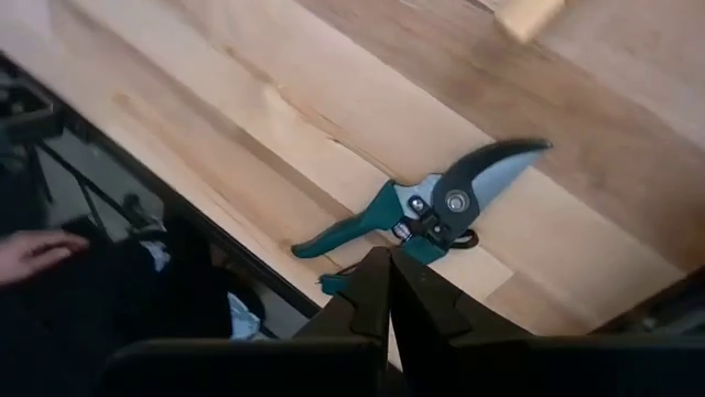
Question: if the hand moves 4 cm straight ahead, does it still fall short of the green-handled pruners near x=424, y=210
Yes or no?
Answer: yes

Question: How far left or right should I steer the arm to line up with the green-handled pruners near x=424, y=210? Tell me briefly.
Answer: Best guess: 2.5 cm right.

